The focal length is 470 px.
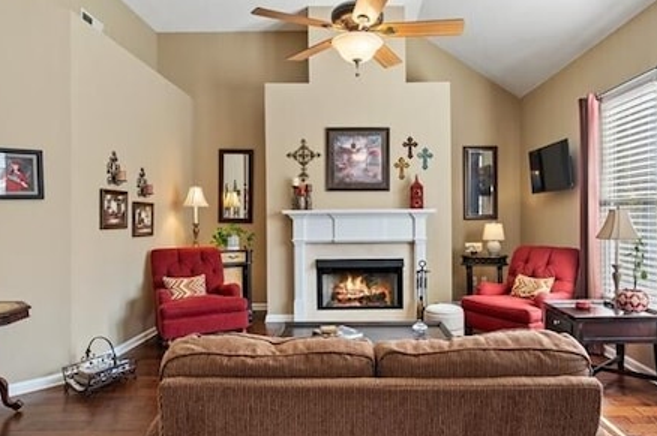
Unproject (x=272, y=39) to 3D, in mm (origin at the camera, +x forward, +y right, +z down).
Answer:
(6432, -747, -2444)

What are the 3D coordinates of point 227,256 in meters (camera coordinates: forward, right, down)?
(5.69, -1.18, 0.46)

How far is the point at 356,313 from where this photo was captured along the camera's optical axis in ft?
18.4

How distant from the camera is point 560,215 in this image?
5.27 meters

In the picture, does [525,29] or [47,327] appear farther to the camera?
[525,29]

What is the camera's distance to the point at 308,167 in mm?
5795

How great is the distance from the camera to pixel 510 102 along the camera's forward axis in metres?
6.51

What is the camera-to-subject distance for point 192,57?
6.50 meters

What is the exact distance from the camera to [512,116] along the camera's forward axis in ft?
21.3

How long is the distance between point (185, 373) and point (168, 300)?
325 cm

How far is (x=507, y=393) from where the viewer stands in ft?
4.67

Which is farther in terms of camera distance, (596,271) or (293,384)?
(596,271)

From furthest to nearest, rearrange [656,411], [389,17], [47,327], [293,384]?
[389,17] > [47,327] > [656,411] > [293,384]

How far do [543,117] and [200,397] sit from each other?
18.4 ft

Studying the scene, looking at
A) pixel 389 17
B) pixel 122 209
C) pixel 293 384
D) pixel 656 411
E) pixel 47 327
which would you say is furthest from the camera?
pixel 389 17

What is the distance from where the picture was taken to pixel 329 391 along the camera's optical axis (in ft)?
4.84

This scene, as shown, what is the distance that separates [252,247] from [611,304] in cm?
441

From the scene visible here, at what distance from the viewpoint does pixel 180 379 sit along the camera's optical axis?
152cm

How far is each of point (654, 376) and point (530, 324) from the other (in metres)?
0.97

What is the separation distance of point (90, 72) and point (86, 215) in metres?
1.24

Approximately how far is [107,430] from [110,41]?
3.40 m

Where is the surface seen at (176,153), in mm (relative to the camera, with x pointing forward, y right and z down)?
(5969, -1867, -805)

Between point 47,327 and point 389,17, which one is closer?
point 47,327
